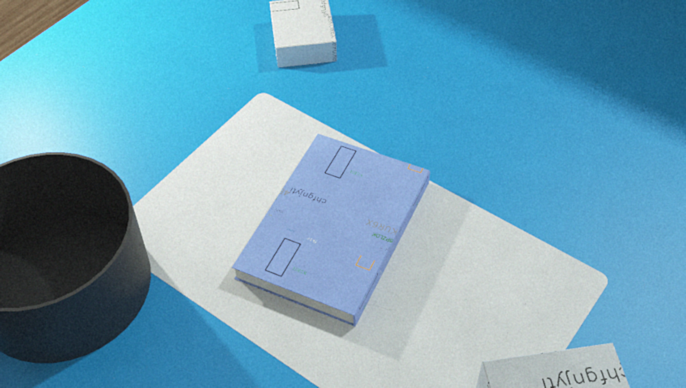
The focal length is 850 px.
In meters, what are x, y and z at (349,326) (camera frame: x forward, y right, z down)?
(0.777, 0.006, 0.120)

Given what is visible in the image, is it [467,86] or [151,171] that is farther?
[467,86]

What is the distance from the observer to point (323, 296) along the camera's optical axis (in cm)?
77.4

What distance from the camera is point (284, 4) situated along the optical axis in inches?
39.90

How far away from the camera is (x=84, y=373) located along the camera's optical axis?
2.471 feet

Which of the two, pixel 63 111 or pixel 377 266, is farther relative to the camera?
pixel 63 111

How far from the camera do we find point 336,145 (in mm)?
887

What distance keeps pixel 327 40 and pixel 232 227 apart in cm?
25.9

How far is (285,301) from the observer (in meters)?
0.795

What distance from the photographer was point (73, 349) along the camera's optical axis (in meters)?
0.749

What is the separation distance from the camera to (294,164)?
35.37 inches

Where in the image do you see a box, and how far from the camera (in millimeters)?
(302, 32), 981 millimeters

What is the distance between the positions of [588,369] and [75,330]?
426mm

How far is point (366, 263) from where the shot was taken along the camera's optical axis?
0.795m

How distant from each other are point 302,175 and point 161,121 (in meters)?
0.188

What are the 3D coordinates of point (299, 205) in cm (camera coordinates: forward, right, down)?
(83.9, -4.3, 1.2)

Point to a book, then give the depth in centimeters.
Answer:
(332, 229), 82.0 centimeters

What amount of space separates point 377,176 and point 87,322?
0.312 m
